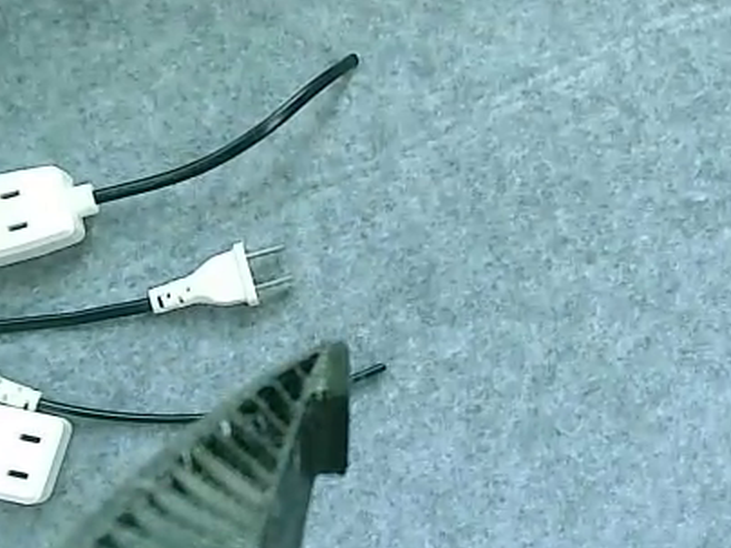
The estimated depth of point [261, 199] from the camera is 33cm.
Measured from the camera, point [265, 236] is 33cm away.
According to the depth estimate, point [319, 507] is 32cm from the camera.
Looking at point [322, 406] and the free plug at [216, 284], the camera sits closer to point [322, 406].
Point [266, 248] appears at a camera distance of 32cm.
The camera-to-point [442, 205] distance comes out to 34cm.
